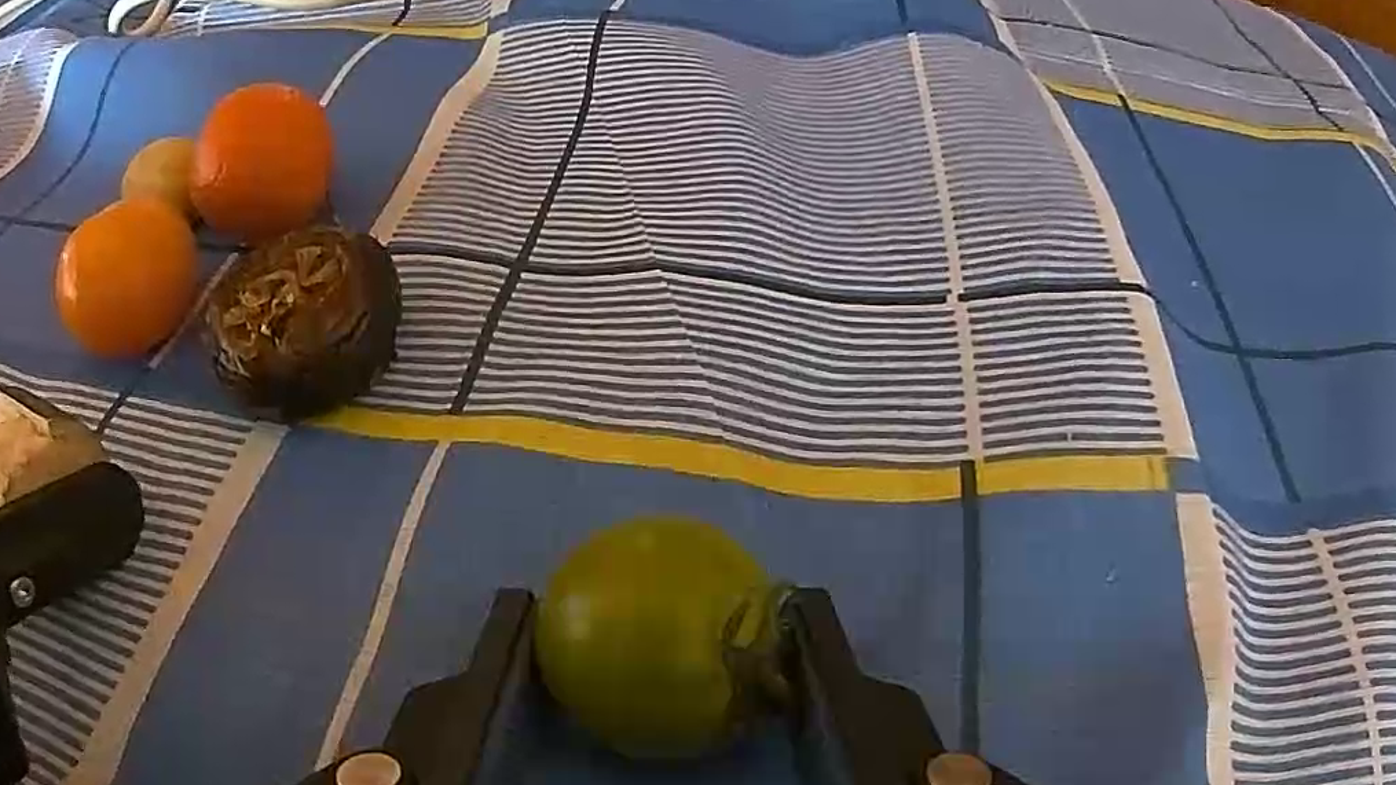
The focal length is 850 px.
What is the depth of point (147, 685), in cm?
11.2
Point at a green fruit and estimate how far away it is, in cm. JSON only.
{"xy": [652, 641], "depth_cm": 9.7}
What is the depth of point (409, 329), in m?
0.17
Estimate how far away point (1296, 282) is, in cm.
17.1
